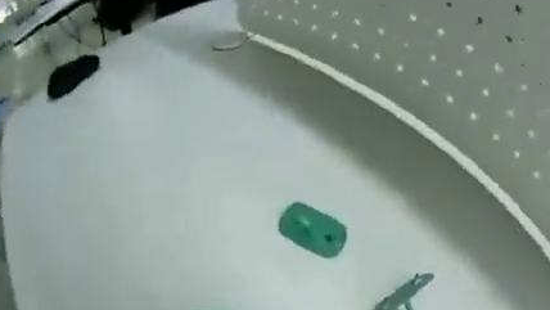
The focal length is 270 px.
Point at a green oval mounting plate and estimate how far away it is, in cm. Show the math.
Position in the image: (312, 228)
Endpoints: (303, 248), (321, 212)
Apparent size = √((321 − 303)² + (248 − 212)²) = 40 px
Actual size ≈ 2.5 cm
Depth = focal length × actual size ÷ apparent size = 270 × 2.5 ÷ 40 = 16.9 cm
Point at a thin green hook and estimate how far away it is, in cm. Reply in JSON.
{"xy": [406, 304], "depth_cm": 12.8}
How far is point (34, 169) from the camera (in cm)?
25.5
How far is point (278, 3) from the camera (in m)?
0.253
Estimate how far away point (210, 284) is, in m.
0.164
